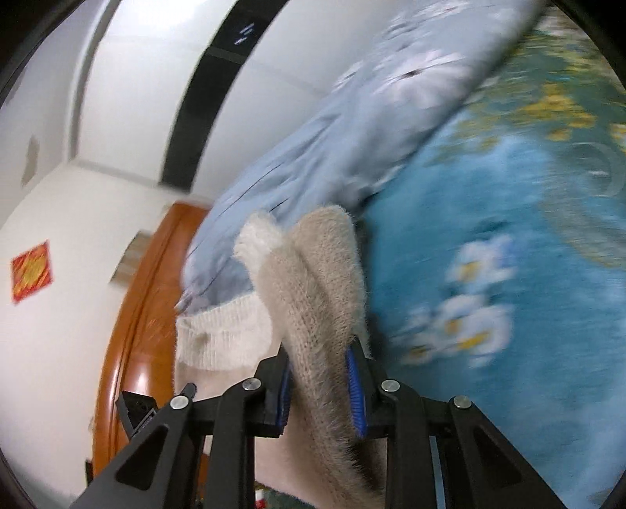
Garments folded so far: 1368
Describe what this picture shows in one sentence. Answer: A black two-fingered gripper is at a soft beige and cream knitted item on a bed with blue floral bedding, with a wooden headboard and white walls behind.
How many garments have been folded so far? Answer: 1368 garments
Checking: how far is the orange wooden headboard at (137, 313) from my camera right now? Reply in plain English. Answer: The camera sees the orange wooden headboard at (137, 313) at a depth of 82.7 cm.
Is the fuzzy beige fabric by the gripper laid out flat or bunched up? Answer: It is bunched up.
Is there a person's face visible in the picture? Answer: No, no face is visible.
